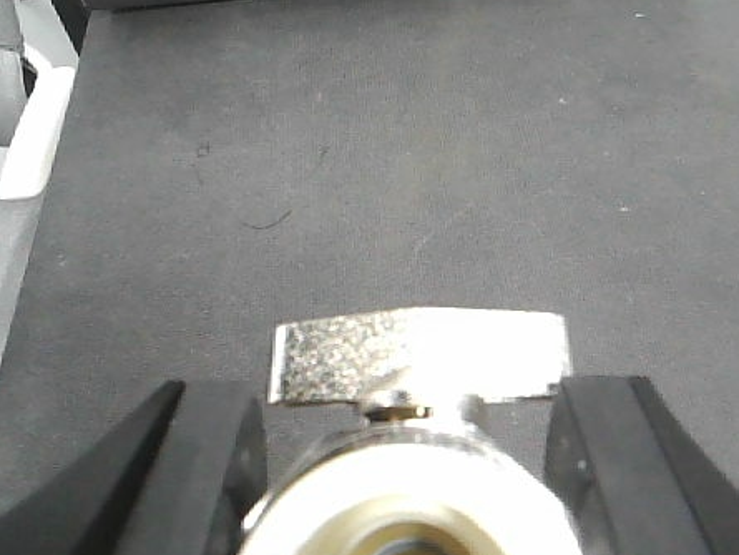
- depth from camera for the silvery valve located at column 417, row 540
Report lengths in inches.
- Looks like 3.6in.
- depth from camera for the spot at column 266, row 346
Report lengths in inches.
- Looks like 21.5in.
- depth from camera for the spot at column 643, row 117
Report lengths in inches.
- Looks like 24.7in.
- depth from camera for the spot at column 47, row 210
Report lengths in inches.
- Looks like 25.2in.
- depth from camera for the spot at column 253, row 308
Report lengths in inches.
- Looks like 22.3in.
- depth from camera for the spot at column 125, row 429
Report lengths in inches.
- Looks like 4.0in.
